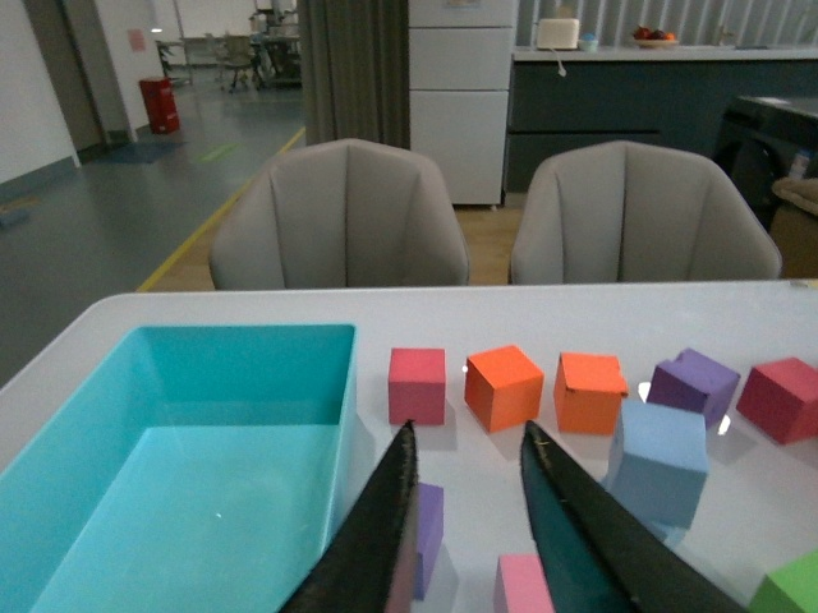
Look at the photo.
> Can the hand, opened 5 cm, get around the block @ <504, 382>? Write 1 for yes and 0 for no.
0
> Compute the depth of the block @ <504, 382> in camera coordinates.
Maybe 50.4 cm.
